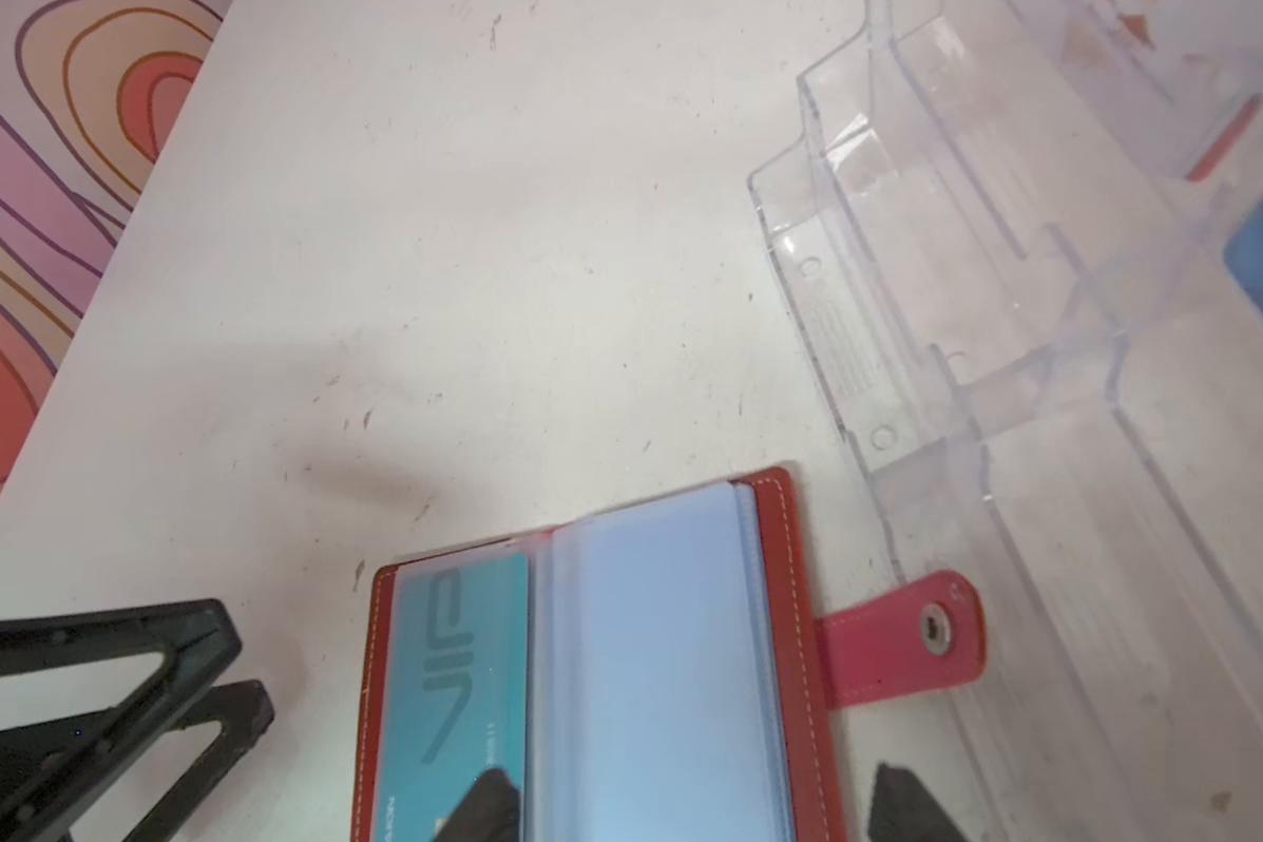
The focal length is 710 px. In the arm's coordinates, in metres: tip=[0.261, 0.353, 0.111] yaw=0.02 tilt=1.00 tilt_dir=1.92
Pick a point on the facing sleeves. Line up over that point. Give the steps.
Facing sleeves: pixel (666, 683)
Spot straight below the gripper: (859, 789)
Gap right in the picture ≈ -0.050 m
Gap up in the picture ≈ 0.025 m
Picture right, in the arm's axes = (cos(yaw), sin(yaw)) = (cos(0.02), sin(0.02)) = (1.000, 0.020)
Picture up, in the arm's axes = (-sin(yaw), cos(yaw)) = (-0.020, 1.000)
Move = gap right × picture right + gap up × picture up = -0.050 × (1.000, 0.020) + 0.025 × (-0.020, 1.000) = (-0.051, 0.024) m
Target = tip + move = (0.261, 0.353) + (-0.051, 0.024) = (0.210, 0.377) m
Distance to move = √((-0.051)² + 0.024²) = 0.056 m
Already lined up (within 0.02 m)? 0.056 ≥ 0.02, so no
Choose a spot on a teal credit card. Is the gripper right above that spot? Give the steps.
Teal credit card: pixel (458, 704)
Spot straight below the gripper: (859, 789)
Gap right in the picture ≈ -0.121 m
Gap up in the picture ≈ 0.022 m
Picture right, in the arm's axes = (cos(yaw), sin(yaw)) = (cos(0.02), sin(0.02)) = (1.000, 0.020)
Picture up, in the arm's axes = (-sin(yaw), cos(yaw)) = (-0.020, 1.000)
Move = gap right × picture right + gap up × picture up = -0.121 × (1.000, 0.020) + 0.022 × (-0.020, 1.000) = (-0.121, 0.020) m
Target = tip + move = (0.261, 0.353) + (-0.121, 0.020) = (0.140, 0.373) m
Distance to move = √((-0.121)² + 0.020²) = 0.123 m
Lined up (within 0.02 m)? 0.123 ≥ 0.02, so no
